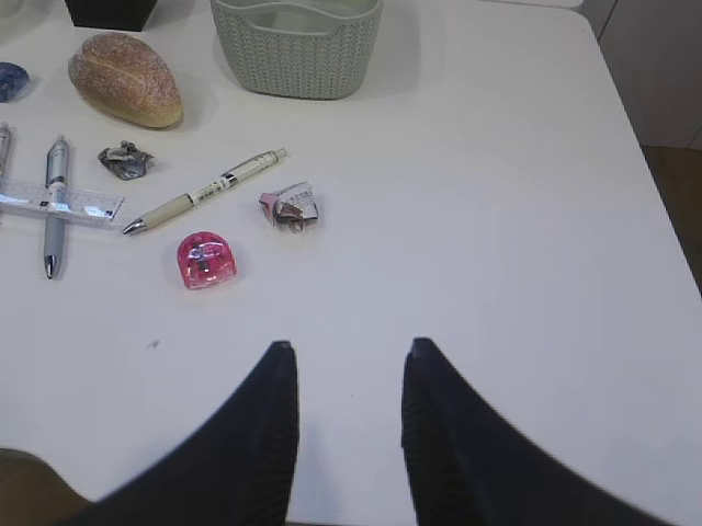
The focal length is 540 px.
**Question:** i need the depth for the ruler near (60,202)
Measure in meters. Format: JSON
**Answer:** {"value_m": 0.41}

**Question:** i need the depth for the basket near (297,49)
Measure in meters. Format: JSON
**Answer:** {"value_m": 0.47}

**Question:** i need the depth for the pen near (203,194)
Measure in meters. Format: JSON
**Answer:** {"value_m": 0.43}

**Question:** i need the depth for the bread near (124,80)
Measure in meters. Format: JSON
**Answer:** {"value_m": 0.44}

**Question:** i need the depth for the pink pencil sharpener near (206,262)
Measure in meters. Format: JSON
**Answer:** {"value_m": 0.38}

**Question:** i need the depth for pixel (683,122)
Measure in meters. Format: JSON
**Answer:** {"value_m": 1.53}

